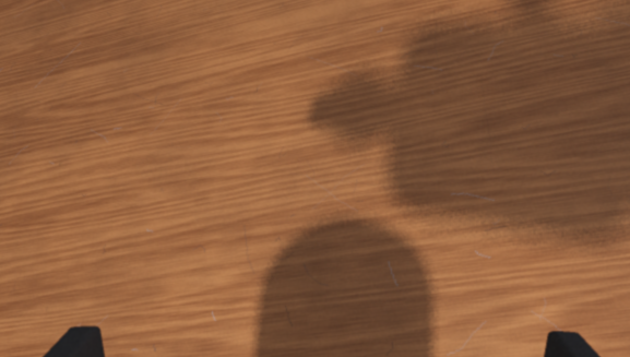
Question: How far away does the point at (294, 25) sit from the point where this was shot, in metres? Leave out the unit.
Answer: 0.319

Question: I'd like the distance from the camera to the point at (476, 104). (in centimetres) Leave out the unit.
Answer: 25.3

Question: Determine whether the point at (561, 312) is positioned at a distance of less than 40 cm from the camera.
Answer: Yes

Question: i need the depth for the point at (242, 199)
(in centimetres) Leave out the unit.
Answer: 26.2

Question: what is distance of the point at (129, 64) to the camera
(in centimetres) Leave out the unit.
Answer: 34.4

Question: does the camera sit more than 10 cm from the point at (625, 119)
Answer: Yes

